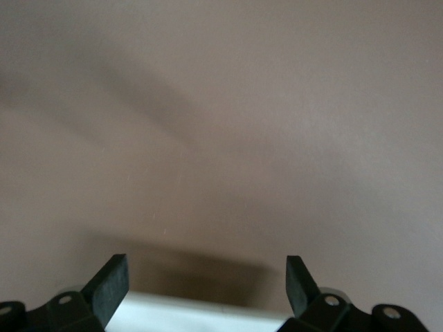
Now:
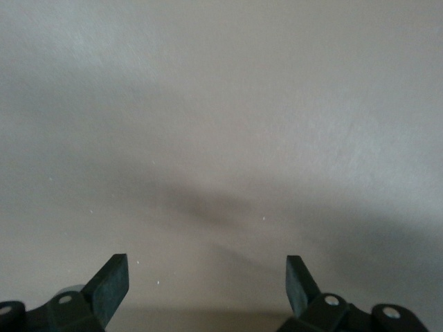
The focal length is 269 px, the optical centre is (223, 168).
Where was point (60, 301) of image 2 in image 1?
on the gripper
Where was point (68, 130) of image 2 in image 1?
[123, 121]
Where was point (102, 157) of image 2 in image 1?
[144, 145]
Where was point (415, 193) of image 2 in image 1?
[343, 211]
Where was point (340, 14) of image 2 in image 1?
[332, 90]
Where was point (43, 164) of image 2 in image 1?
[99, 141]
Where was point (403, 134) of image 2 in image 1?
[348, 175]
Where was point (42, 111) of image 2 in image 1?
[106, 103]
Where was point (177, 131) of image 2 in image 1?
[202, 140]
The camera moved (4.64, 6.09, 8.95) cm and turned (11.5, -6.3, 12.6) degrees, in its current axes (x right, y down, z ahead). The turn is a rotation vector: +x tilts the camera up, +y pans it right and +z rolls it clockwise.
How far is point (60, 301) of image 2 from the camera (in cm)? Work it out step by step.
Match in image 1: it moves with the camera, so can't triangulate
Depth ≈ 10.1 cm
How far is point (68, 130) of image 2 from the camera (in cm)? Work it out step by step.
Match in image 1: (123, 121)
Lens distortion: small
Without the rotation = (123, 121) rotated by (-11.5, 6.3, -12.6) degrees = (154, 195)
Parallax in x = 154 − 68 = 86 px
Pixels from centre = 154 − 223 = -69 px
Depth = (focal length × move right − pixels from centre × move ahead) / parallax = (269 × 4.64 − (-69) × 8.95) / 86 = (1248.16 − (-617.55)) / 86 = 1865.71 / 86 = 21.7 cm
